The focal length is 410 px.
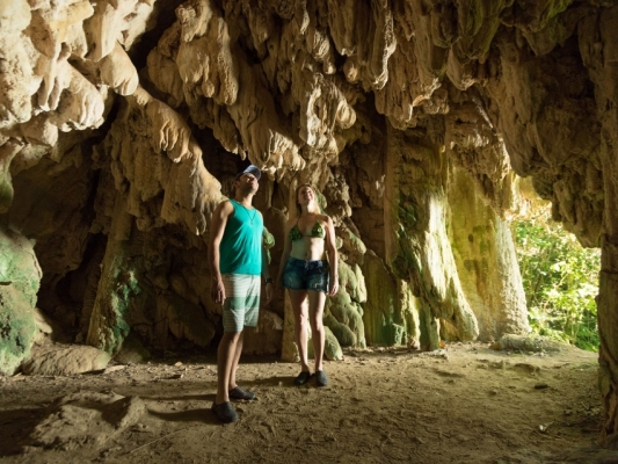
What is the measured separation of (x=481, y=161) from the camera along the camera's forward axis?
20.8 feet

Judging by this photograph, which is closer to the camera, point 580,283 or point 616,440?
point 616,440

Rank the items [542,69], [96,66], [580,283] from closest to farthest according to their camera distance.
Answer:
1. [542,69]
2. [96,66]
3. [580,283]

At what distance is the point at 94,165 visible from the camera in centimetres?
699

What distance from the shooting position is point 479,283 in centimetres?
766

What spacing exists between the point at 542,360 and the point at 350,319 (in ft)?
9.51

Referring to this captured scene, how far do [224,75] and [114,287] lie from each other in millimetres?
3799

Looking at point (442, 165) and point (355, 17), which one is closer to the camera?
point (355, 17)

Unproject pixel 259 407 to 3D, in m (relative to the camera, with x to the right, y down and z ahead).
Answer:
(-0.43, 1.52, 3.57)

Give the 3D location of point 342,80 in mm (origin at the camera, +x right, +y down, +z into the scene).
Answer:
(486, -2176, 5893)

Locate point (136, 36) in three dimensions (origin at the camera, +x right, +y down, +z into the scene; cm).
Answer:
(-229, -259, 550)

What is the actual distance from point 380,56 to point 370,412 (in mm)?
3675

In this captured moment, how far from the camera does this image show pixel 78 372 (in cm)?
552

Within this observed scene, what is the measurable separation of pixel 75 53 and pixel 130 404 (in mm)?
3056

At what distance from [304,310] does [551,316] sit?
36.4ft

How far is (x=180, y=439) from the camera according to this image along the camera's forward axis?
2.94 m

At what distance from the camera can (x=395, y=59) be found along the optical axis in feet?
16.9

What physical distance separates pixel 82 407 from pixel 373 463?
219cm

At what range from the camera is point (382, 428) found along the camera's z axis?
3149mm

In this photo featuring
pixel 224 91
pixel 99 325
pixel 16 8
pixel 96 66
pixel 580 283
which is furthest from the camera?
pixel 580 283

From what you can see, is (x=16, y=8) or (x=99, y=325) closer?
(x=16, y=8)

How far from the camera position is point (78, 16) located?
3.24m

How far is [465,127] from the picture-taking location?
5.95 metres
